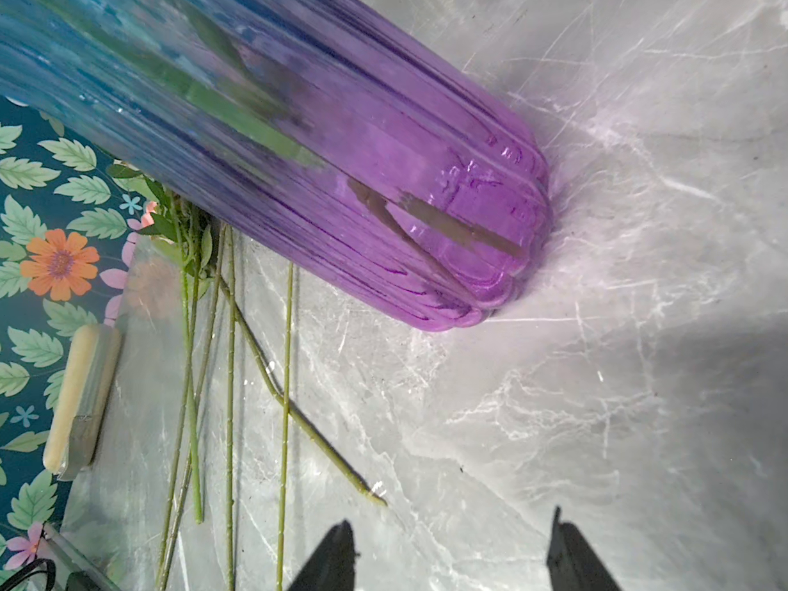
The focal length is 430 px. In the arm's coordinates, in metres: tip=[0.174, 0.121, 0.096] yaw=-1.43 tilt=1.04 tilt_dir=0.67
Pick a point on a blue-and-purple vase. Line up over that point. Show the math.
Blue-and-purple vase: pixel (271, 128)
Going straight down, the gripper lands at: (603, 518)
Error right in the image ~ -0.030 m
Error up in the image ~ 0.099 m
Image right, in the arm's axes = (cos(yaw), sin(yaw)) = (cos(-1.43), sin(-1.43)) = (0.140, -0.990)
Image up, in the arm's axes = (-sin(yaw), cos(yaw)) = (0.990, 0.140)
Move = error right * image right + error up * image up = -0.030 * (0.140, -0.990) + 0.099 * (0.990, 0.140) = (0.094, 0.044) m
Target = tip + move = (0.174, 0.121) + (0.094, 0.044) = (0.268, 0.165) m
Distance to move = sqrt(0.094**2 + 0.044**2) = 0.104 m
Lined up before moving (within 0.02 m)? 0.104 >= 0.02, so no
